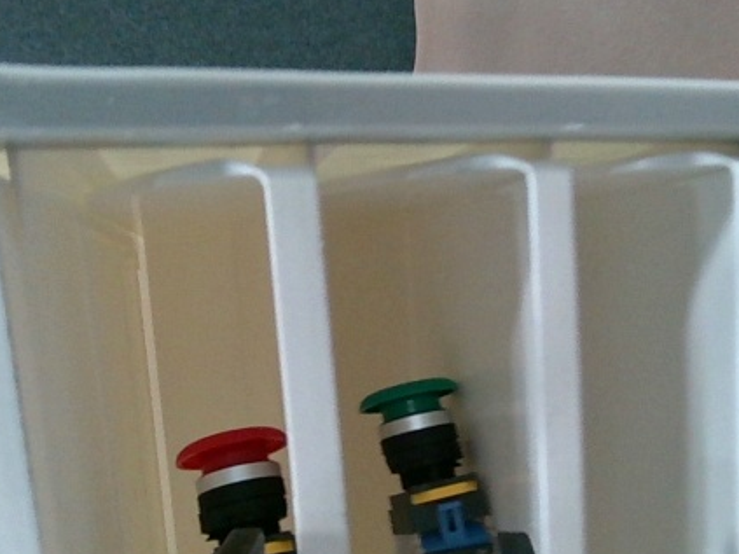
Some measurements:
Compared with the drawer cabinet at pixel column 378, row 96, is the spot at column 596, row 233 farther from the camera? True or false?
True.
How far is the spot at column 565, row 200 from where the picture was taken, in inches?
Its depth is about 6.9 in.
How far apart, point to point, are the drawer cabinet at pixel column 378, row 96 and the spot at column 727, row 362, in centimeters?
It comes to 13.6 cm.
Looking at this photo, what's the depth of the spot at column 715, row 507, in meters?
Around 0.211 m.
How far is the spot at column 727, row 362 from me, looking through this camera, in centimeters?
Maybe 20.1 cm.
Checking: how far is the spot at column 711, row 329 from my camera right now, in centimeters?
20.9 cm from the camera.
